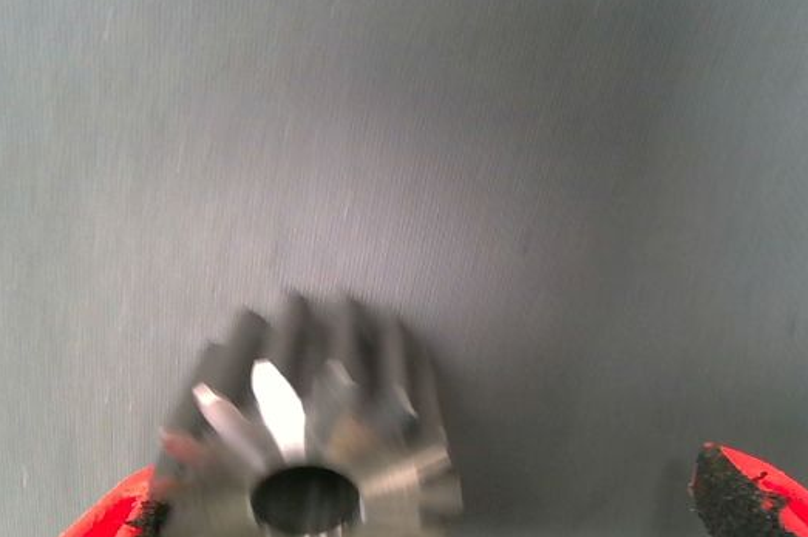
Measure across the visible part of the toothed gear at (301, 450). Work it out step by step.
True size: about 4.0 cm
Opposite edges: (153, 486), (440, 418)
Size in the image = sqrt((440 - 153)^2 + (486 - 418)^2) = 295 px
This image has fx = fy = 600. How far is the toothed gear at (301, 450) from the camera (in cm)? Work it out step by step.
Depth = focal length * true size / size in the image = 600 * 4.0 / 295 = 8.1 cm
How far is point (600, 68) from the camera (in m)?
0.082
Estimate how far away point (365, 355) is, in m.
0.088
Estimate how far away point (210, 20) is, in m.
0.077
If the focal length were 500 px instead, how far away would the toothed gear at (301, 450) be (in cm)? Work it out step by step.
Depth = focal length * true size / size in the image = 500 * 4.0 / 295 = 6.8 cm
